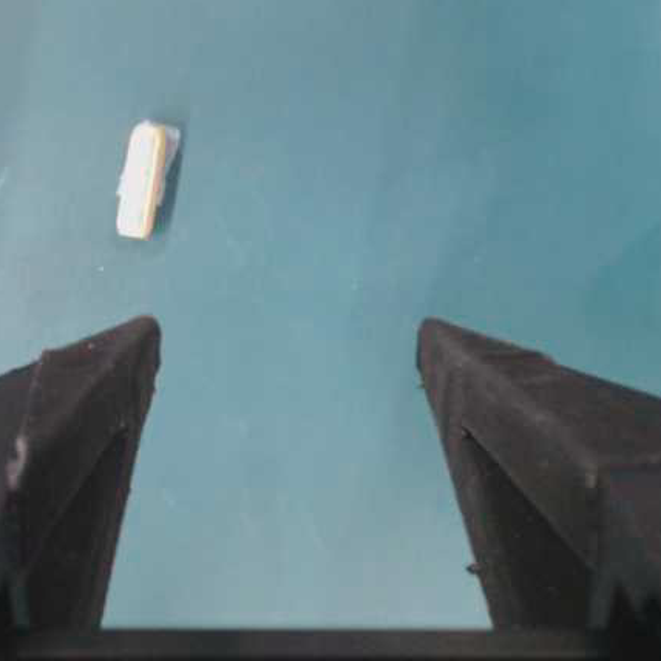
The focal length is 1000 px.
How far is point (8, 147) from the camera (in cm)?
21.3
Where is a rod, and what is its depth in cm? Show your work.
Location: (145, 179)
Endpoints: (130, 239), (160, 122)
Span in the image = √((160 − 130)² + (239 − 122)²) = 121 px
True span ≈ 2.5 cm
Distance from the camera = focal length × true span ÷ span in the image = 1000 × 2.5 ÷ 121 = 20.7 cm
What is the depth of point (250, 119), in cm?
21.2
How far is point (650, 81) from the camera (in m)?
0.21
